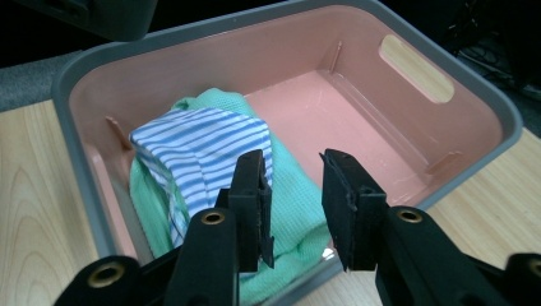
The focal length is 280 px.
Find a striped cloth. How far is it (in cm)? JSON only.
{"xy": [190, 143], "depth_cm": 22.1}
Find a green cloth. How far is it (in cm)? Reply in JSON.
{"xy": [299, 231], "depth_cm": 19.1}
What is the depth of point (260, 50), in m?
0.258
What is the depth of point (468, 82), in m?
0.215
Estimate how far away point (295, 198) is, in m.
0.202
